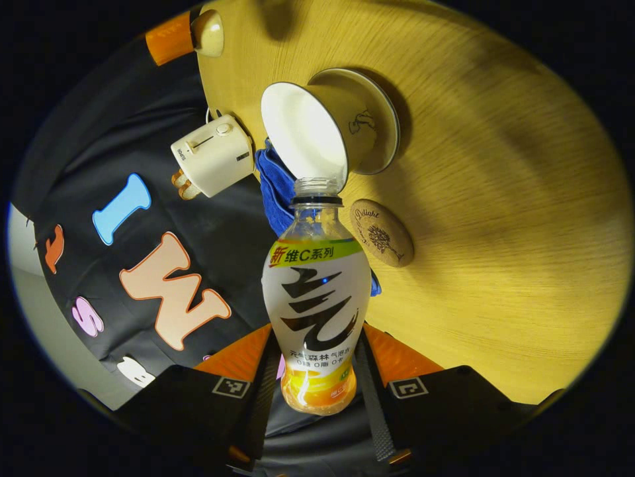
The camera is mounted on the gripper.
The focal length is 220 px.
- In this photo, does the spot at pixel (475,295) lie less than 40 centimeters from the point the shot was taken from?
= yes
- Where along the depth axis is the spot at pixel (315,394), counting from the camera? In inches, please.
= 4.2
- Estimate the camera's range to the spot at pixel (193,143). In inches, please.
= 12.6
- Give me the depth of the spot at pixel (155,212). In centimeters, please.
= 55.0
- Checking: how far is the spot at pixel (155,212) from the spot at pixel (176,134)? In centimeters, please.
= 32.2
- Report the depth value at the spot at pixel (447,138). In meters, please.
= 0.093
